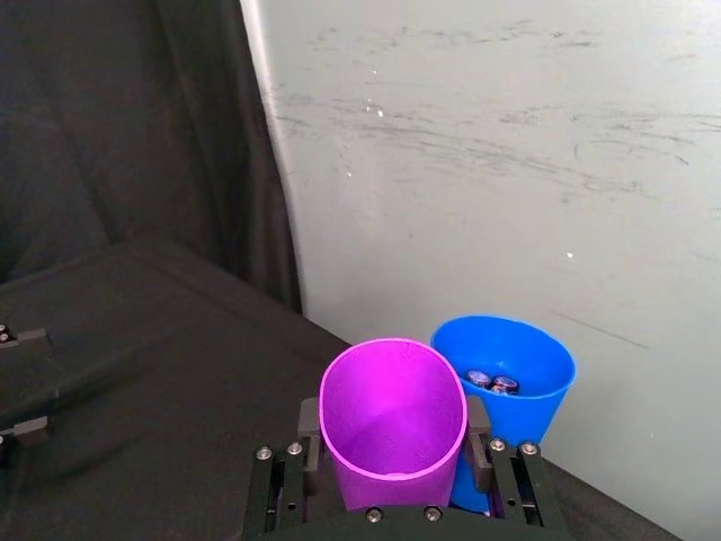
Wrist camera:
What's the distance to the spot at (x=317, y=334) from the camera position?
51.5 cm
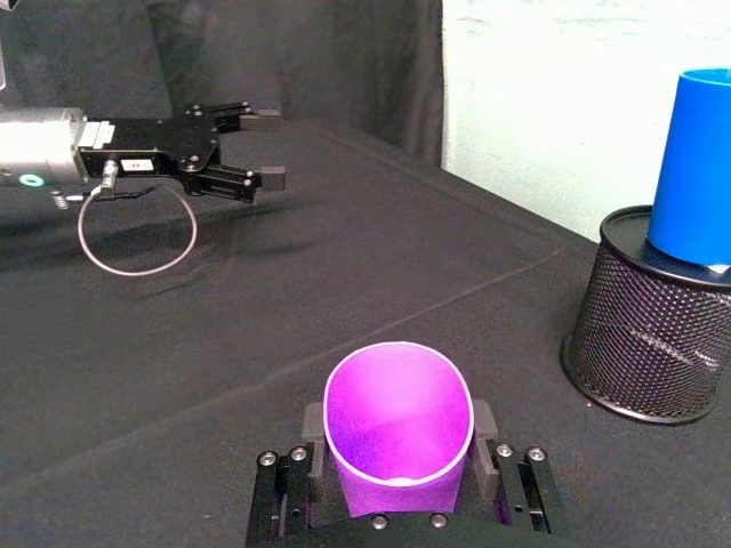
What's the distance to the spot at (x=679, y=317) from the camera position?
21.8 cm
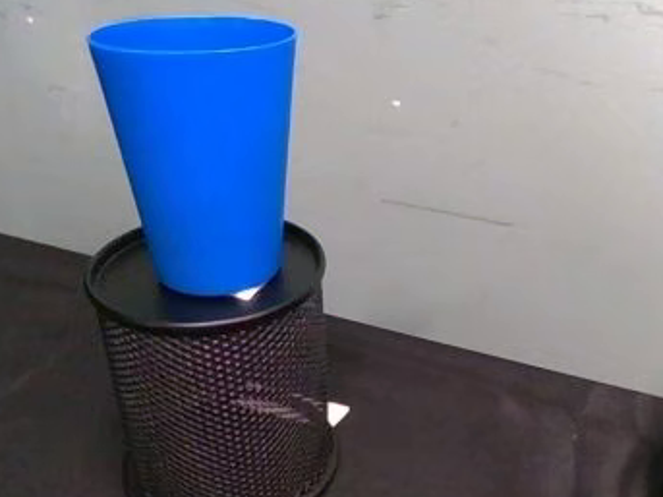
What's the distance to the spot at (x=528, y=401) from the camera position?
35.7 cm
